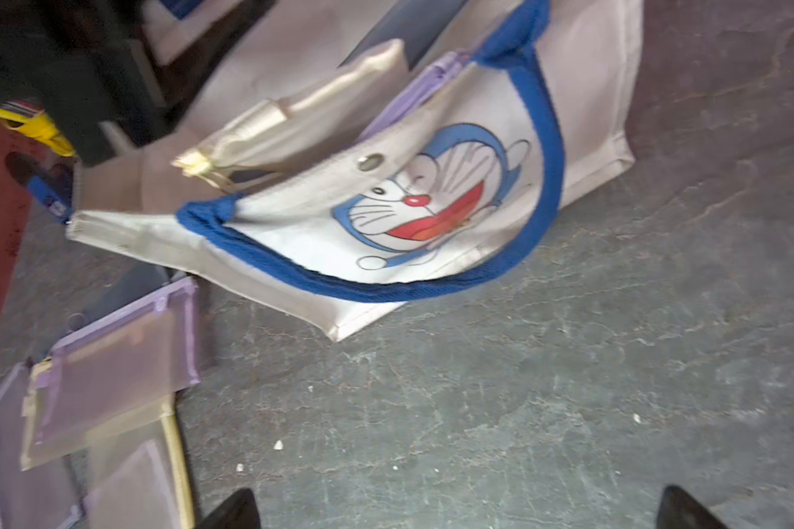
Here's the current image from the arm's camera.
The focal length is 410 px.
In the approach direction, what's the distance between the fingertips and the blue handle at x=509, y=49?

About 12.1 cm

Robot self-check: advance 36 cm in gripper direction; still short of the bag at x=361, y=229? Yes or no?

No

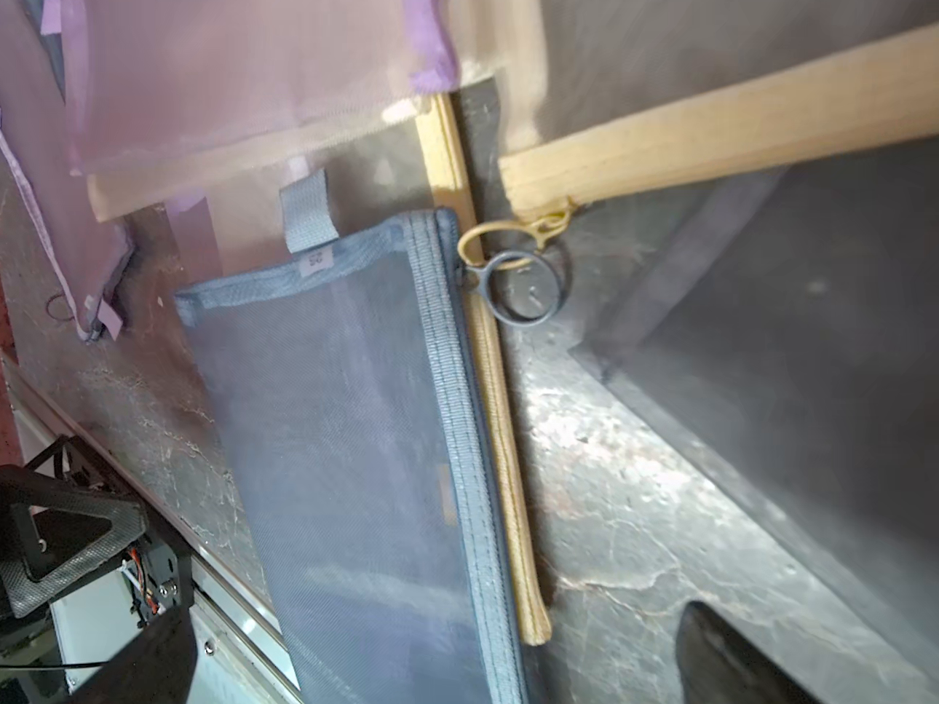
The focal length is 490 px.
In the approach direction, what's the distance between the fingertips and the grey-edged pouch at x=326, y=340?

About 9.3 cm

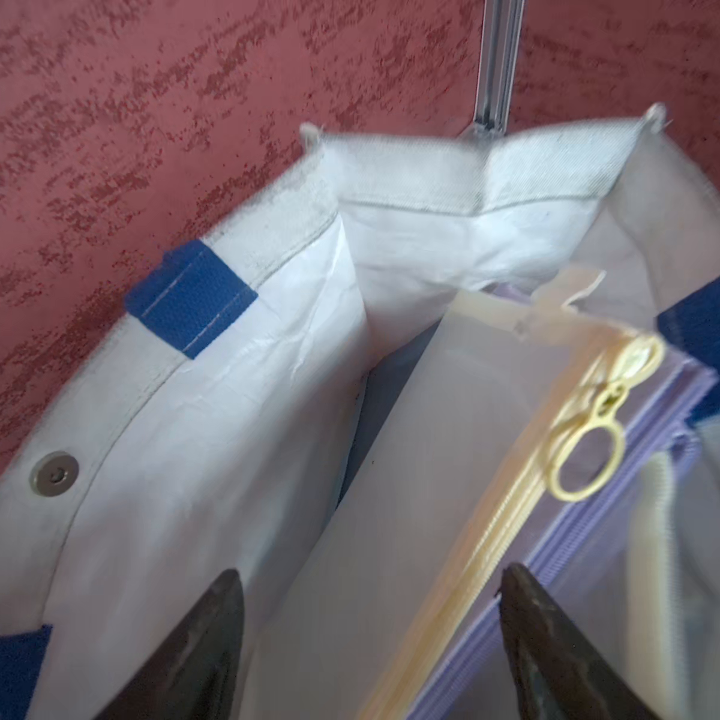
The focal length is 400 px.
In the approach direction, what's the distance between the fingertips and the cream zipper strip at x=623, y=356?

About 3.1 cm

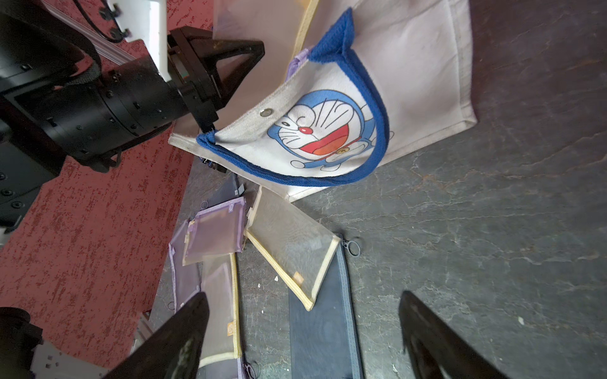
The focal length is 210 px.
In the approach direction, what's the distance between the fingertips and the bag at x=315, y=116?

About 17.2 cm

